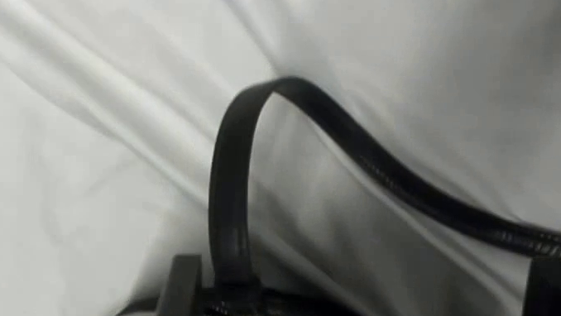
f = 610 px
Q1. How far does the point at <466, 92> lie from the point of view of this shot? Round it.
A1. The point at <466, 92> sits about 30 cm away.

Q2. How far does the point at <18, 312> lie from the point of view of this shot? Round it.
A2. The point at <18, 312> sits about 41 cm away.

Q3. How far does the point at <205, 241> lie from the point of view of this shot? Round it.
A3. The point at <205, 241> sits about 36 cm away.

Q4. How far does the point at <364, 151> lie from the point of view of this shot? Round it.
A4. The point at <364, 151> sits about 32 cm away.

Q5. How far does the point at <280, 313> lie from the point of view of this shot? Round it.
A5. The point at <280, 313> sits about 27 cm away.

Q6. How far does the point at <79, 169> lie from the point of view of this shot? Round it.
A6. The point at <79, 169> sits about 36 cm away.

